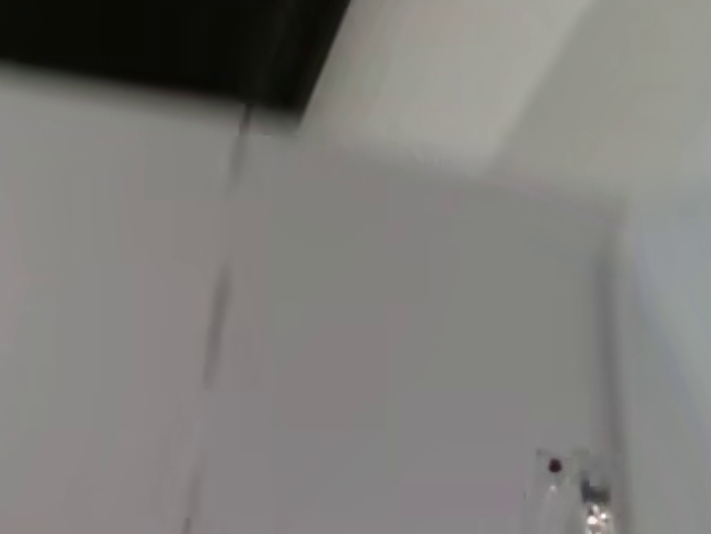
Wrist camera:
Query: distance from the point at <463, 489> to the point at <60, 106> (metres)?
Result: Roughly 0.481 m
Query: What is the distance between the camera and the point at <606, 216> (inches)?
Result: Roughly 41.9 in
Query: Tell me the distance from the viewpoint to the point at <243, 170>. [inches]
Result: Roughly 42.5 in
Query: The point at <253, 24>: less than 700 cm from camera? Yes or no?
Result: Yes
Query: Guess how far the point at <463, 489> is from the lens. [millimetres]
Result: Roughly 1025 mm
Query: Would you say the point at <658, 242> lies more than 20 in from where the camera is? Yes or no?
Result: Yes
